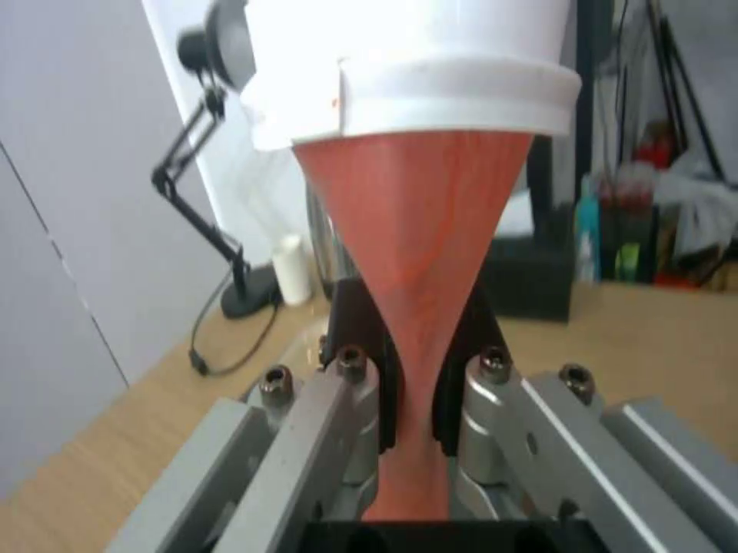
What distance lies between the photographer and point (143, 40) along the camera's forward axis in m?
1.00

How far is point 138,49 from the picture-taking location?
1.01 m

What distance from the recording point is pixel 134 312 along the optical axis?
1058 mm
